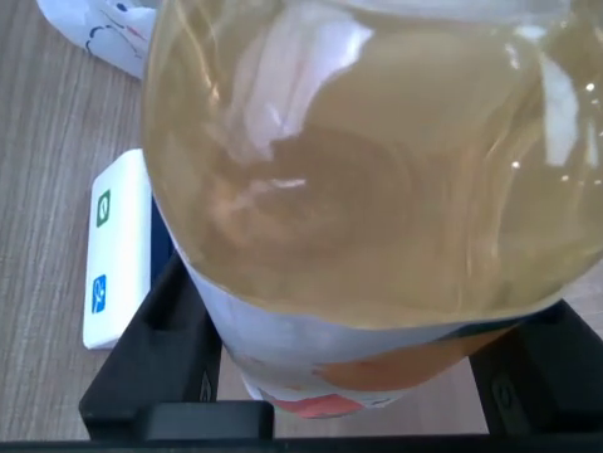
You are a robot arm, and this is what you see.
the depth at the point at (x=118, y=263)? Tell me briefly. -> Around 0.188 metres.
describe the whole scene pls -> A clear container of yellowish liquid fills most of the view, with black gripper fingers on either side of its lower part. To its left, a white item with a green mark and a blue mark lies on a wood-grain surface. Part of another white item with dark markings shows at the top left.
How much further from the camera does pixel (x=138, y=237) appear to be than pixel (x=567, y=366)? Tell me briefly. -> That's about 0.120 metres.
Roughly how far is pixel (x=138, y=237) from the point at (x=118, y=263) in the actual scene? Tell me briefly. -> Estimated: 0.015 metres.
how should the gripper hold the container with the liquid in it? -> Firmly around the sides, without crushing it.
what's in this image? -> A close-up of a clear container of yellowish liquid with a colourful label, between black gripper fingers above a wood-grain surface.
